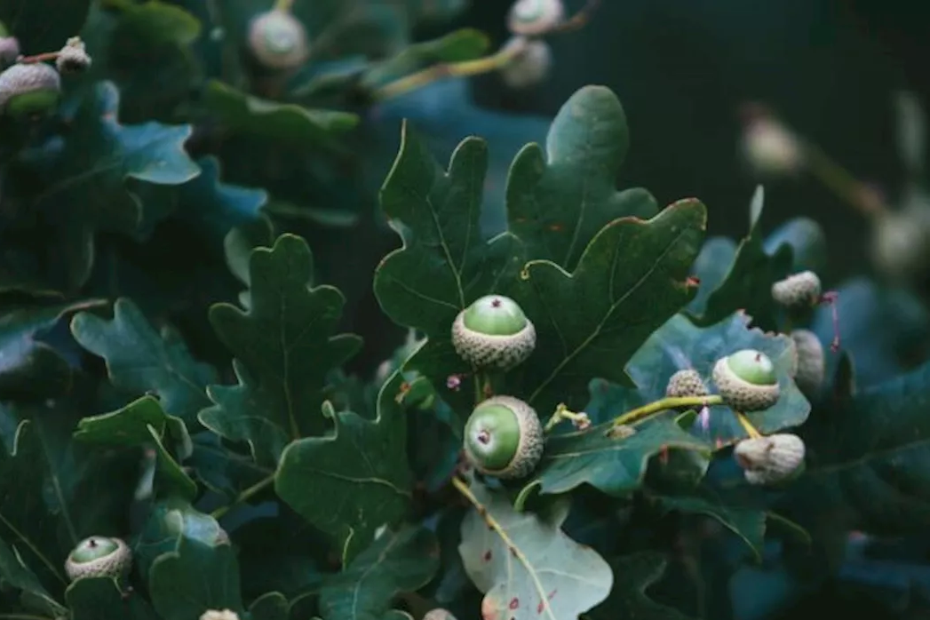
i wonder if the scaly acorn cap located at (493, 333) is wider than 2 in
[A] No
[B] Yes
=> A
